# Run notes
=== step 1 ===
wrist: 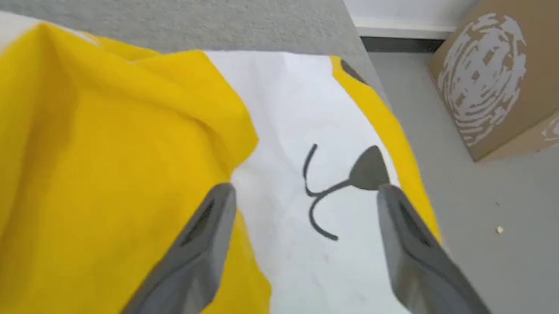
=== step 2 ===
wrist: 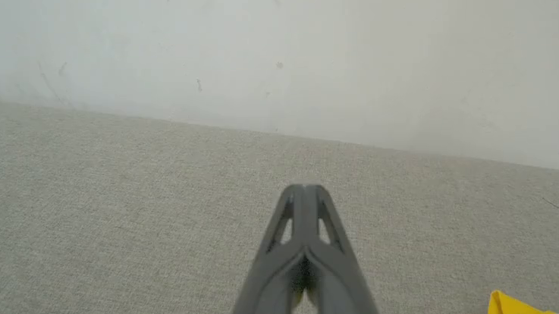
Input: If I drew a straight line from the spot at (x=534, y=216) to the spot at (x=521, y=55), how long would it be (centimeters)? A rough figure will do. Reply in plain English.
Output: Going straight from the spot at (x=534, y=216) to the spot at (x=521, y=55) covers 25 cm.
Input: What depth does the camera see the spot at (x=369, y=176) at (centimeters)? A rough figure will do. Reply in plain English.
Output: The distance from the camera to the spot at (x=369, y=176) comes out to 40 cm.
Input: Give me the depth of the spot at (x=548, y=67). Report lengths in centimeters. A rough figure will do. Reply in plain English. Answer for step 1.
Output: The estimated depth of the spot at (x=548, y=67) from the camera is 58 cm.
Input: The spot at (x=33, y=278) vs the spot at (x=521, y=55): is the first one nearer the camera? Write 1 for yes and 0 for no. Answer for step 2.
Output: 1
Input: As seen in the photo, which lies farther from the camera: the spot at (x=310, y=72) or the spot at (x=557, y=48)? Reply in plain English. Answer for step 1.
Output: Of the spot at (x=310, y=72) and the spot at (x=557, y=48), the camera is farther from the spot at (x=557, y=48).
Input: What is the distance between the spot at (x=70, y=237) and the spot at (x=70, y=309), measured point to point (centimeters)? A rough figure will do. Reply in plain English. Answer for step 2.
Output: The direct distance between the spot at (x=70, y=237) and the spot at (x=70, y=309) works out to 7 cm.
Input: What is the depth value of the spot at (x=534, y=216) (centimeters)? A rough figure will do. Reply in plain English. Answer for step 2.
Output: The spot at (x=534, y=216) appears at a camera distance of 35 cm.
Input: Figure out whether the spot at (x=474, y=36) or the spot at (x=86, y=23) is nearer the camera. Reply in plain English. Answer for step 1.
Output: For the spot at (x=86, y=23) versus the spot at (x=474, y=36), closer to the camera is the spot at (x=86, y=23).
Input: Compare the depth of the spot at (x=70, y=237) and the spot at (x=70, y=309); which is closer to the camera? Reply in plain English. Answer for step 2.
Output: From the camera's viewpoint, the closer of the spot at (x=70, y=237) and the spot at (x=70, y=309) is the spot at (x=70, y=309).
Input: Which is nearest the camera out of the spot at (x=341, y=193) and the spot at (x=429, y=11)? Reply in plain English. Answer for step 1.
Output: Of the spot at (x=341, y=193) and the spot at (x=429, y=11), the shallower in depth is the spot at (x=341, y=193).
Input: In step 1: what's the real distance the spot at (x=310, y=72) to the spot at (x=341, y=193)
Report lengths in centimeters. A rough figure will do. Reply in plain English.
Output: The distance from the spot at (x=310, y=72) to the spot at (x=341, y=193) is 7 cm.
